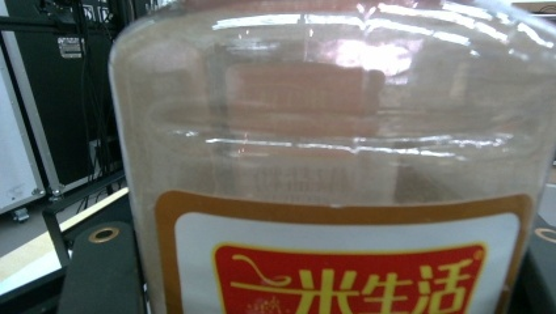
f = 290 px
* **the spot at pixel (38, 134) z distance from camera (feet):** 5.3
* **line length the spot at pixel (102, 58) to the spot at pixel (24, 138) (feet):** 3.0
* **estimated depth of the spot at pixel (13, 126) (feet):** 5.1
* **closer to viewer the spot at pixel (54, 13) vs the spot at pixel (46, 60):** spot at pixel (54, 13)
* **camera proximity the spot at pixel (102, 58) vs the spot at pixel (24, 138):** spot at pixel (102, 58)
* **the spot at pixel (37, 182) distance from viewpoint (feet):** 5.6
